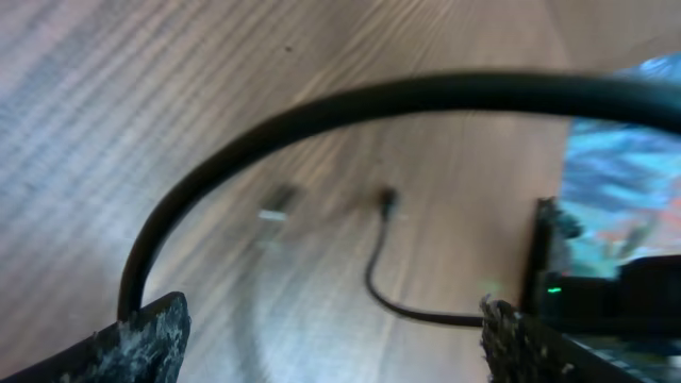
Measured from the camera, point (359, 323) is 261 mm away.
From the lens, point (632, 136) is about 827 mm away.
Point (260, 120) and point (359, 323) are 165 mm apart.
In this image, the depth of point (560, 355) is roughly 65 mm.
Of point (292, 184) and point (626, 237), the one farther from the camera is point (626, 237).
